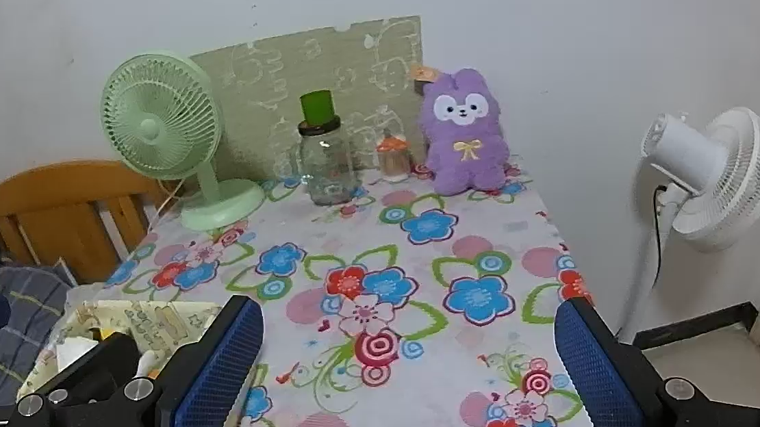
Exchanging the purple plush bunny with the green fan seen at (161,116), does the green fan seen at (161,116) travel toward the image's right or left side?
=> right
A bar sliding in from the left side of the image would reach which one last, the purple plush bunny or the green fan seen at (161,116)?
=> the purple plush bunny
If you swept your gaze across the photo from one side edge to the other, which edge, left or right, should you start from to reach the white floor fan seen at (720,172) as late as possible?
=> left
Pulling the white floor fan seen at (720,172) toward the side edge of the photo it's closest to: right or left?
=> right
